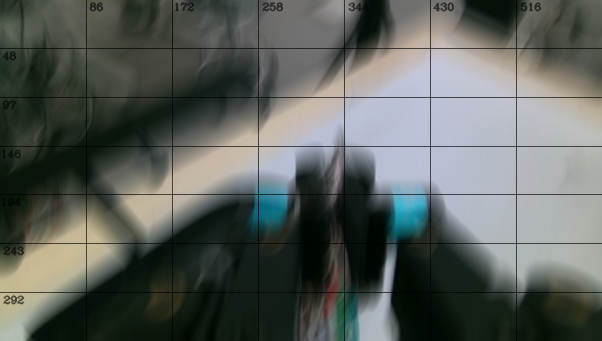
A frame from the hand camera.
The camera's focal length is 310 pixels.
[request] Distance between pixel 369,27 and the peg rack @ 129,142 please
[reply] 144.6 cm
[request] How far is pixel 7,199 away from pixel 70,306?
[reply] 16.8 cm
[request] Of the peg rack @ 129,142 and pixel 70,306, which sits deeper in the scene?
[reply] Pixel 70,306
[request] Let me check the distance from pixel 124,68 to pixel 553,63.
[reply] 236.7 cm
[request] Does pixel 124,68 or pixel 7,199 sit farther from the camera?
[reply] Pixel 124,68
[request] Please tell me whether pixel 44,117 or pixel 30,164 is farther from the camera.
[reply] Pixel 44,117
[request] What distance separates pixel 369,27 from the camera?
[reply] 140.5 cm
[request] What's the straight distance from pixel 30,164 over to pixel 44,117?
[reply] 149.4 cm
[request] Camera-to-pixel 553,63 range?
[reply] 175.4 cm
